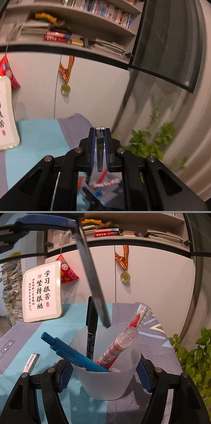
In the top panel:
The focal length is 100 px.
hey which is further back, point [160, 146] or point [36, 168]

Point [160, 146].

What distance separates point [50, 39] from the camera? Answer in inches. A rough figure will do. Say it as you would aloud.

Sixteen inches.

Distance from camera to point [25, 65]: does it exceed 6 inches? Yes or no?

Yes.

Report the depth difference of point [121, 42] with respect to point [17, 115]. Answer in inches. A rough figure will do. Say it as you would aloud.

Thirteen inches.

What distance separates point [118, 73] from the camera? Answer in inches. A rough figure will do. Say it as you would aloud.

Twenty-eight inches.

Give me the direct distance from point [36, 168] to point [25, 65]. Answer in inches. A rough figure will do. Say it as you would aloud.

Twenty-two inches.

